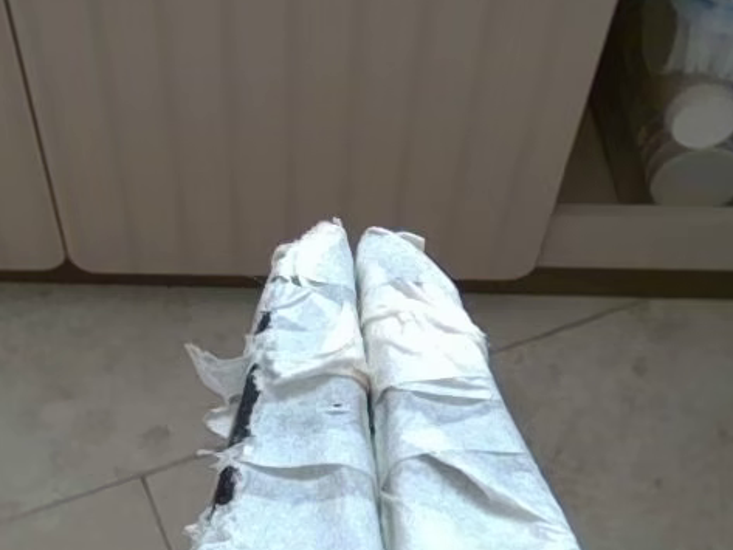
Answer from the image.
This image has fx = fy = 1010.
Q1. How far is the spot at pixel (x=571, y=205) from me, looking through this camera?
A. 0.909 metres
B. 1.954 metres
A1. A.

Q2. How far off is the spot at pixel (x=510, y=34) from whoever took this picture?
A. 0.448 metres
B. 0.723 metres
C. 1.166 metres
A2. B.

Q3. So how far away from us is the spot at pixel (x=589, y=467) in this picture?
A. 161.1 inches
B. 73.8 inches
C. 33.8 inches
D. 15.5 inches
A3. C.

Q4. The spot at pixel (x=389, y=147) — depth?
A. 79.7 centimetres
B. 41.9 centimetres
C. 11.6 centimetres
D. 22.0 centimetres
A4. A.

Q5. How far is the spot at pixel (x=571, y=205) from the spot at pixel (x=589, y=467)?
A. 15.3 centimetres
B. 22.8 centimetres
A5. B.

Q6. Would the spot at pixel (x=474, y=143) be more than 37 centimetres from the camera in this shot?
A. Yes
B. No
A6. A.

